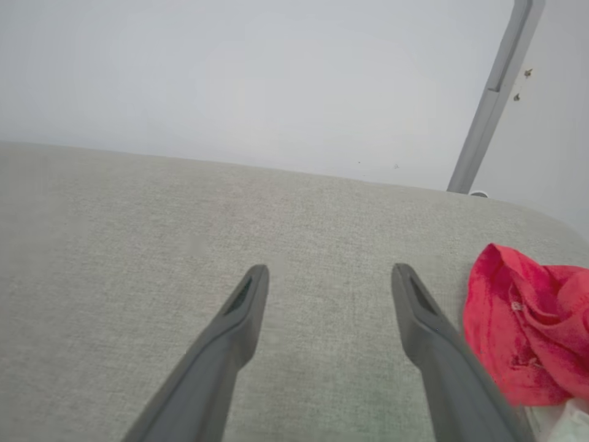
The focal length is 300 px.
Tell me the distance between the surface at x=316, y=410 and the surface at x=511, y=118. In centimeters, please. 53.3 centimeters
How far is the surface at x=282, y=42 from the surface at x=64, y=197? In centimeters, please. 35.2 centimeters
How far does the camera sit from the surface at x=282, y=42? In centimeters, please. 45.2 centimeters
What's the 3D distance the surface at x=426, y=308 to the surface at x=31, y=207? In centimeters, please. 34.3 centimeters
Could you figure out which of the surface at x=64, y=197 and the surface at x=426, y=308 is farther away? The surface at x=64, y=197
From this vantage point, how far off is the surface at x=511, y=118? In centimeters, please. 46.1 centimeters
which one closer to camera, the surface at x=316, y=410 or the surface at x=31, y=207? The surface at x=316, y=410
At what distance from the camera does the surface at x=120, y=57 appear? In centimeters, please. 50.0 centimeters
